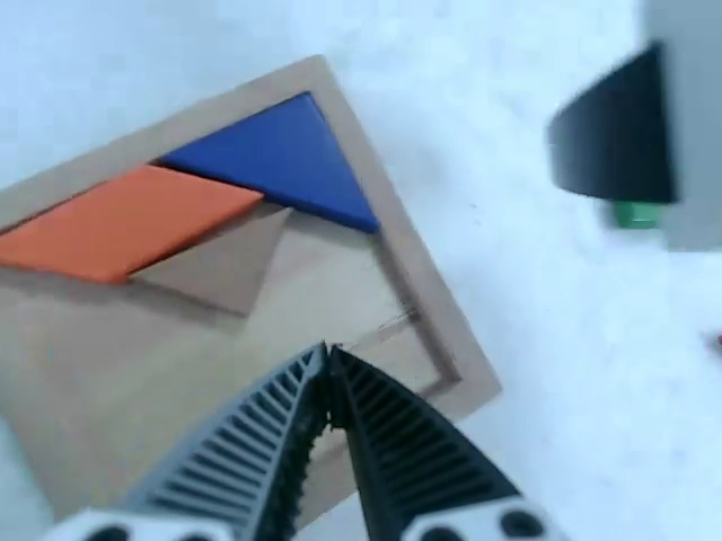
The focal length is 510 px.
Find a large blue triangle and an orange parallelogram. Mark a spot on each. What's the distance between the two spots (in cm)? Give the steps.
Large blue triangle: pixel (281, 157), depth: about 15.1 cm
Orange parallelogram: pixel (124, 220), depth: about 14.0 cm
Gap in the image plane: about 4.6 cm
Depth gap = 15.1 - 14.0 = 1.1 cm
Total distance = sqrt(gap in the image plane^2 + depth gap^2) = sqrt(4.6^2 + 1.1^2) = 4.7 cm
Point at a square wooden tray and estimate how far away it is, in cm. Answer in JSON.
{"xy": [412, 262], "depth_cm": 15.6}
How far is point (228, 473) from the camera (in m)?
0.085
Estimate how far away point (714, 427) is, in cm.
17.6
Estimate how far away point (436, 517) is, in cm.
7.5
